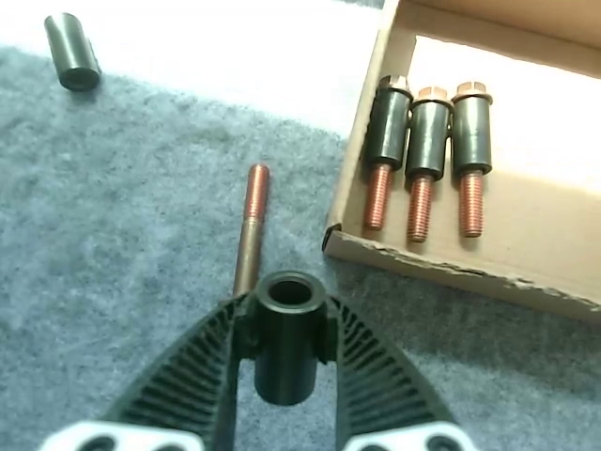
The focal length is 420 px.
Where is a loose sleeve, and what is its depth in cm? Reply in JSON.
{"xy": [72, 65], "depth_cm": 19.9}
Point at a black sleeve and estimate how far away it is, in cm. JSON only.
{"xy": [285, 368], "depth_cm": 11.9}
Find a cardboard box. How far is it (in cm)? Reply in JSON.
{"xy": [423, 263], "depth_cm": 15.3}
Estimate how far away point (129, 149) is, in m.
0.205
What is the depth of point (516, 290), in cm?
16.3
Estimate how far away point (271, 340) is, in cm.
11.6
